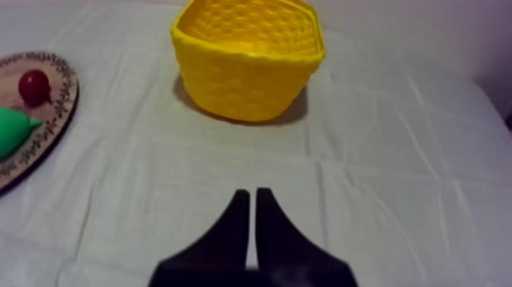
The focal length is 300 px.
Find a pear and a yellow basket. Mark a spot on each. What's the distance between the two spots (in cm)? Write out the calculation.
Pear: at (18, 126), depth ≈ 25.8 cm
Yellow basket: at (258, 78), depth ≈ 30.8 cm
Offset across the image ≈ 28.5 cm
Depth offset = 30.8 - 25.8 = 5.0 cm
Total distance = √(offset across the image² + depth offset²) = √(28.5² + 5.0²) = 28.9 cm
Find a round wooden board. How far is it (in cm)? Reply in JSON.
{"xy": [54, 113], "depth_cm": 30.7}
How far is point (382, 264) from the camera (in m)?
0.276
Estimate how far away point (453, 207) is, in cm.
34.8
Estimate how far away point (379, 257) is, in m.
0.281
